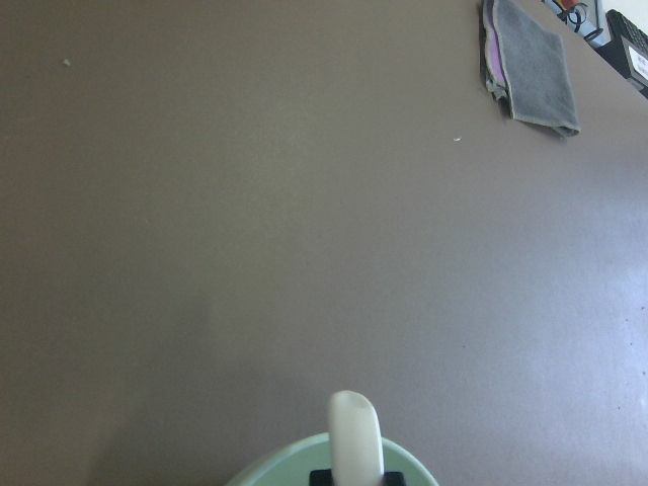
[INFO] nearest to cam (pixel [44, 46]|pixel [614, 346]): pixel [44, 46]
